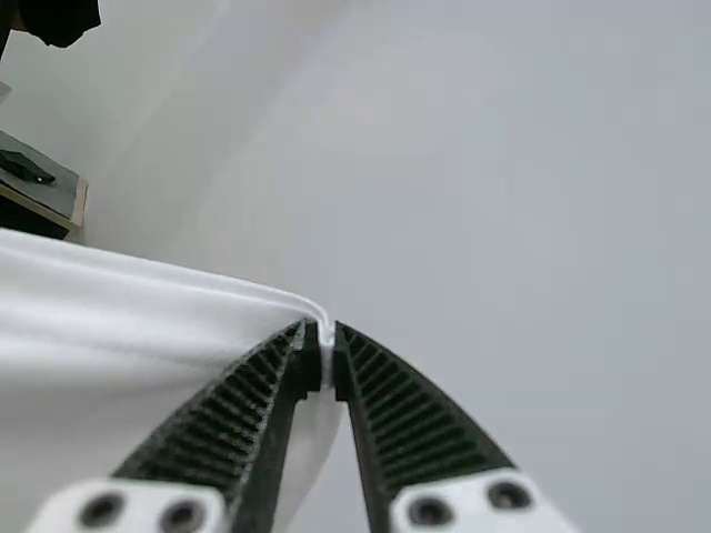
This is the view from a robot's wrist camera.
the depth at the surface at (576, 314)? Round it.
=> roughly 39 cm
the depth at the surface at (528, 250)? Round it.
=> roughly 42 cm
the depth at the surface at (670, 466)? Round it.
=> roughly 33 cm
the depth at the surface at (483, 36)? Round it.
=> roughly 51 cm
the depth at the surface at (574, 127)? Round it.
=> roughly 43 cm
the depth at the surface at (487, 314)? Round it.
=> roughly 42 cm
